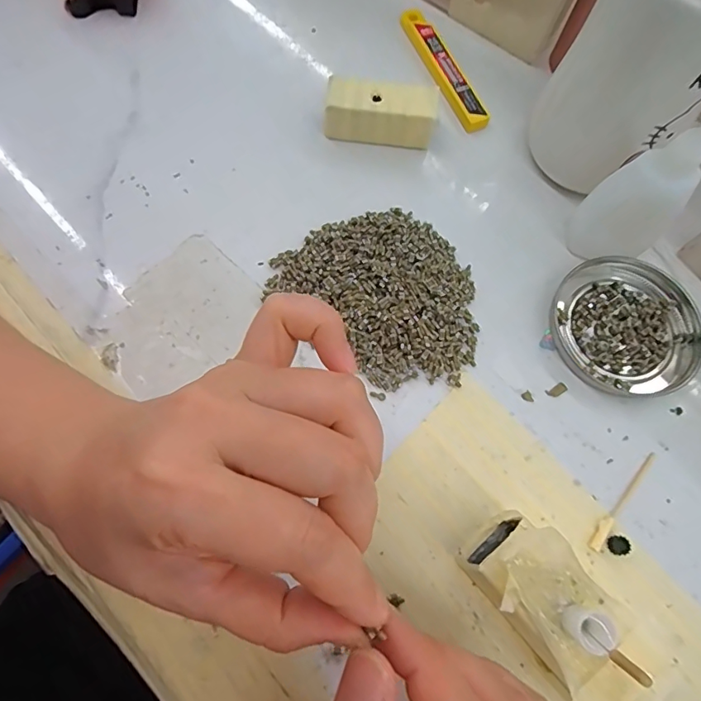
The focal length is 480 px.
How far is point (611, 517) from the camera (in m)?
0.231
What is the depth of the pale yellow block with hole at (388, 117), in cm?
28.8
